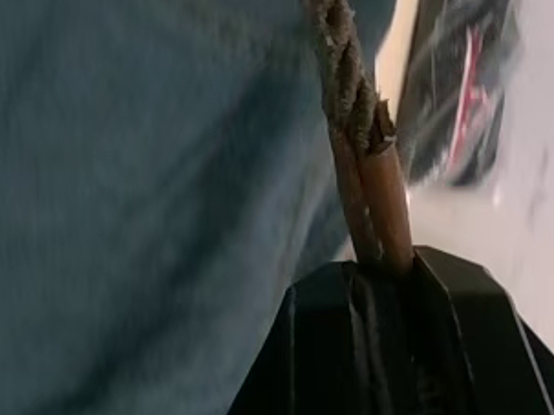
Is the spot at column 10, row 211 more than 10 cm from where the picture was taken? yes
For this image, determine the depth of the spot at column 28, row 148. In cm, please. 17.1 cm
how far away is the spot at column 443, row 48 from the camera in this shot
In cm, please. 49.2 cm
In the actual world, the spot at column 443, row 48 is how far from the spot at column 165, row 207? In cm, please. 32.8 cm
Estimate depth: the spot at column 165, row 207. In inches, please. 8.7 in
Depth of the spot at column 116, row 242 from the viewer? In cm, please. 20.2 cm
